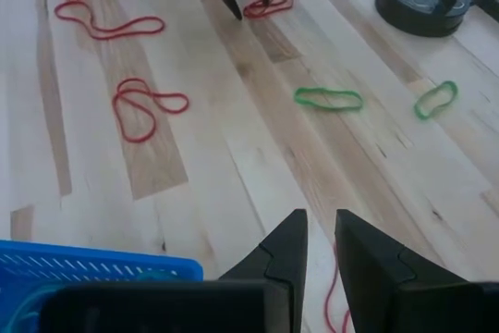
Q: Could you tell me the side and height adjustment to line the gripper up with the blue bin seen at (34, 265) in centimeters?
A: 17.1 centimeters left; 6.5 centimeters down
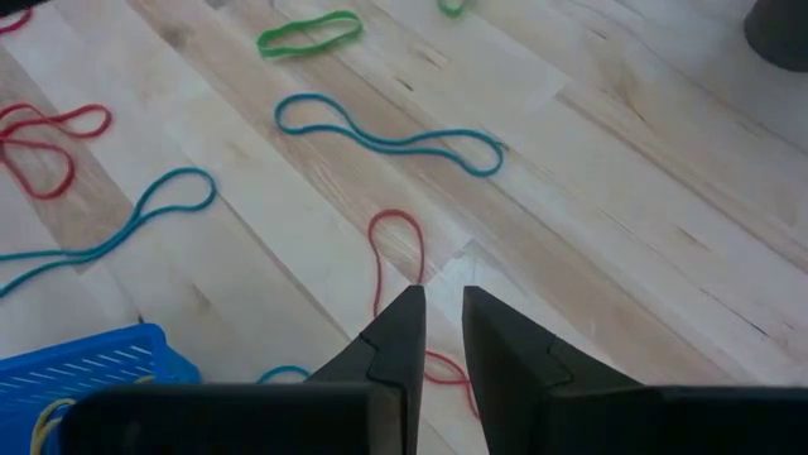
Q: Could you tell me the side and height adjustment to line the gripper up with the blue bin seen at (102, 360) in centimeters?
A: 14.3 centimeters left; 5.9 centimeters down
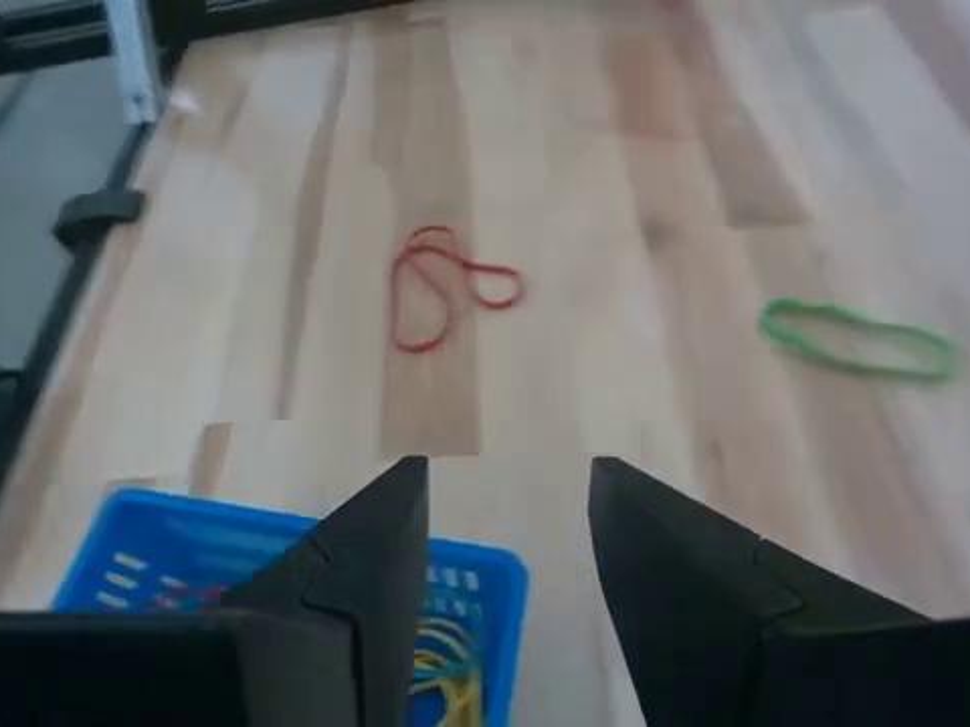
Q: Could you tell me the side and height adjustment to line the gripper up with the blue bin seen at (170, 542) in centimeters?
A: 11.9 centimeters left; 9.7 centimeters down
